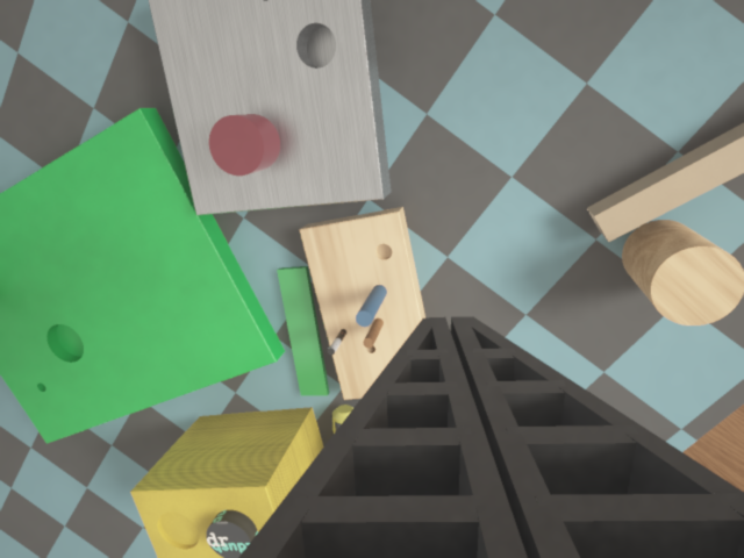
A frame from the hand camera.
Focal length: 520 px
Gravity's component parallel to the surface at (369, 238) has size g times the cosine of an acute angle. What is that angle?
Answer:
Approx. 90 degrees
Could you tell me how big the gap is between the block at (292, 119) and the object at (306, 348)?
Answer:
Approx. 37 millimeters
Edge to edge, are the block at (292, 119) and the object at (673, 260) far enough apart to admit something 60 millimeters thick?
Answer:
Yep
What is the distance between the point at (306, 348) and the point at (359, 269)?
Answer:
Approx. 65 millimeters
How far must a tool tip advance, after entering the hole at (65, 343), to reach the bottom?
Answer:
Approx. 8 millimeters
